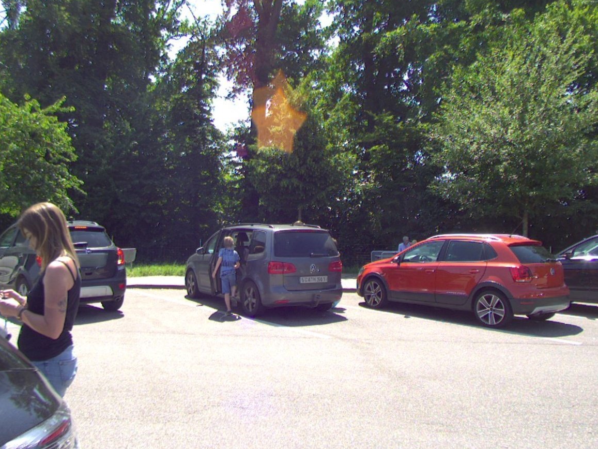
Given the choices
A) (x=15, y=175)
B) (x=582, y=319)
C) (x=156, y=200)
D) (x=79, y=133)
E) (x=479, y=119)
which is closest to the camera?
(x=582, y=319)

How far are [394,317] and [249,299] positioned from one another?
2562 millimetres

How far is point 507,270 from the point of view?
8568 millimetres

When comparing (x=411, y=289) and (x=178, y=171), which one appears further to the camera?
(x=178, y=171)

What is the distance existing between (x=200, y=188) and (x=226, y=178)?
14.8 feet

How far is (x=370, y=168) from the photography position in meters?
28.7

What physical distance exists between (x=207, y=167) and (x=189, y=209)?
2702mm

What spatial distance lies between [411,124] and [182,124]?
1190cm

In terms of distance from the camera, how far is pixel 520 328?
8.51 m

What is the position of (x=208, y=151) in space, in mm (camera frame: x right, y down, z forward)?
(-5351, -4117, 29854)

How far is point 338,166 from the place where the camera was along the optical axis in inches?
725

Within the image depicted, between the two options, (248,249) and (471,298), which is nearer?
(471,298)

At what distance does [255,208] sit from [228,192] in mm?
3129

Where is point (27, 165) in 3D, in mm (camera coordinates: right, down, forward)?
(-9454, -1978, 16979)

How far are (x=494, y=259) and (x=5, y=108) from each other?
15982 millimetres

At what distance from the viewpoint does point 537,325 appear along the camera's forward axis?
878cm

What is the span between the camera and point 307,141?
61.6 feet

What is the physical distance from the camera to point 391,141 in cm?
2579

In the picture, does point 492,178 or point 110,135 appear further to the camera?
point 110,135

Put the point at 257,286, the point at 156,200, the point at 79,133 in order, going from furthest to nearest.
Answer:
the point at 156,200, the point at 79,133, the point at 257,286

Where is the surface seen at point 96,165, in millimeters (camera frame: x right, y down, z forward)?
(-11022, -3105, 26926)

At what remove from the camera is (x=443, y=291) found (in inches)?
365

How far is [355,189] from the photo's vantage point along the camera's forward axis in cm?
2511
